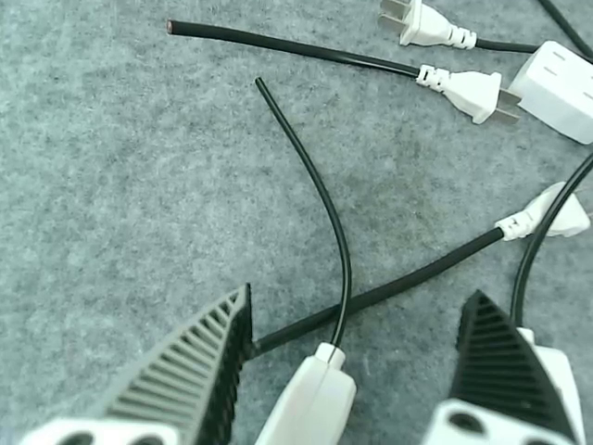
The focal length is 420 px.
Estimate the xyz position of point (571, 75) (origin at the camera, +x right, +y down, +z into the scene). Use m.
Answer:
(0.134, -0.071, 0.203)

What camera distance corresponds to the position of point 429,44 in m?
0.220

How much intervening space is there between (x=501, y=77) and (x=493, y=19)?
0.040 meters

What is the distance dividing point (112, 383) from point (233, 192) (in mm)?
85

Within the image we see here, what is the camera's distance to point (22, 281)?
156mm

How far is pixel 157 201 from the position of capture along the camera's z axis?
0.569 ft

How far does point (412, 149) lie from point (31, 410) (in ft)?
0.609

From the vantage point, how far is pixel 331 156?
0.192 m

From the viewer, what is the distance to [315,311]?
0.168 meters

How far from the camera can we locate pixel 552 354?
0.158m

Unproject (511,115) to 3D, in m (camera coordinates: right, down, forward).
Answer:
(0.106, -0.053, 0.206)

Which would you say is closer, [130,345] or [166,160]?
[130,345]

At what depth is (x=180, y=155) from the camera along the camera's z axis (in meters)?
0.181

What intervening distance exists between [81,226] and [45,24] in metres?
0.102

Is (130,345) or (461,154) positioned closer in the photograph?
(130,345)

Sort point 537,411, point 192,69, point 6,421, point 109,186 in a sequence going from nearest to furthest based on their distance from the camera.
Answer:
point 537,411
point 6,421
point 109,186
point 192,69

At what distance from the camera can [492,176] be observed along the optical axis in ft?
0.660

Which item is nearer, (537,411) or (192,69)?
(537,411)

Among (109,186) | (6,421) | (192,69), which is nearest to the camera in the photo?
(6,421)

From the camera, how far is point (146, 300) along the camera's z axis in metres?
0.160

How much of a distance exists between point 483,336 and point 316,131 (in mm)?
122

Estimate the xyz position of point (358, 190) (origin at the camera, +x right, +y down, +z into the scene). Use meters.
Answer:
(0.028, -0.015, 0.188)

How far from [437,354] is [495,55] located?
0.163 meters
